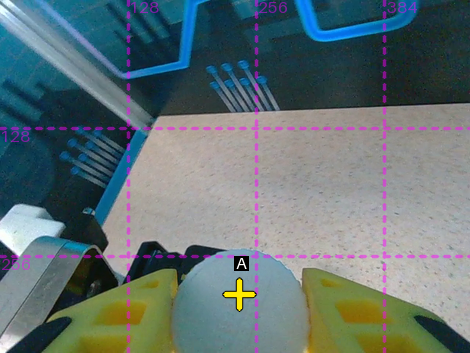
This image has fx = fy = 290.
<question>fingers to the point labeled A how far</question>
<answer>Around 1.6 cm</answer>
